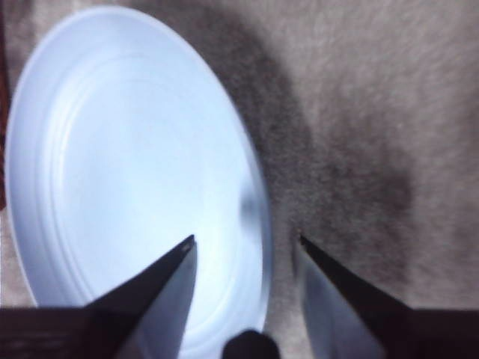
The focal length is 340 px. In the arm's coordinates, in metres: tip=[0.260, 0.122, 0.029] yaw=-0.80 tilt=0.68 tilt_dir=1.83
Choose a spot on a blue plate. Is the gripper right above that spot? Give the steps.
Blue plate: at (112, 188)
Spot straight below the gripper: (267, 251)
Error right in the picture ≈ -0.109 m
Error up in the picture ≈ 0.018 m
Picture right, in the arm's axes = (cos(yaw), sin(yaw)) = (cos(-0.80), sin(-0.80)) = (0.697, -0.717)
Picture up, in the arm's axes = (-sin(yaw), cos(yaw)) = (0.717, 0.697)
Move = error right × picture right + error up × picture up = -0.109 × (0.697, -0.717) + 0.018 × (0.717, 0.697) = (-0.063, 0.091) m
New position = tip + move = (0.260, 0.122) + (-0.063, 0.091) = (0.197, 0.213) m
Length of the move = √((-0.063)² + 0.091²) = 0.111 m
Lined up (within 0.02 m)? 0.111 ≥ 0.02, so no
